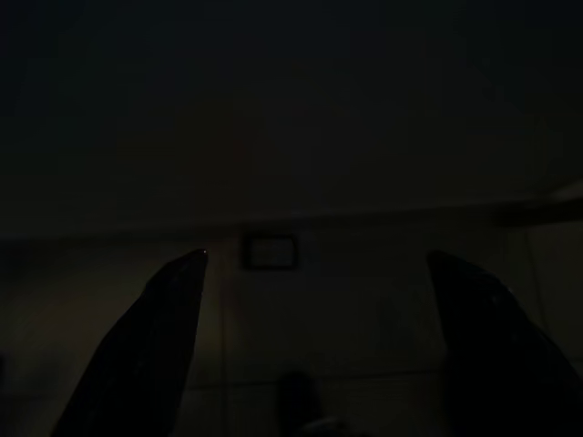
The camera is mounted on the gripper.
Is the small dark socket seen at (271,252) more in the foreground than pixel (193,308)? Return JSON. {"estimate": false}
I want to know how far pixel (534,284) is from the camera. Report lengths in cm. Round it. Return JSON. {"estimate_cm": 68}
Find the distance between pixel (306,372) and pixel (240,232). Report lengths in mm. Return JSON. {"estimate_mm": 268}
